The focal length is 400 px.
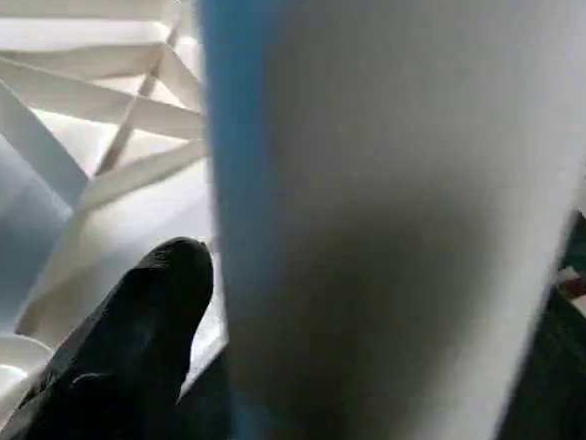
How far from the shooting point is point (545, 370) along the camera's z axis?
0.062 m

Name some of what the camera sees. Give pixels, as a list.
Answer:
- leg (394, 231)

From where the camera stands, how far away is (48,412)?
0.052 meters

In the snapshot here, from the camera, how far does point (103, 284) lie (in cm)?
22.1

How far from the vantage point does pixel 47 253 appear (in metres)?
0.217
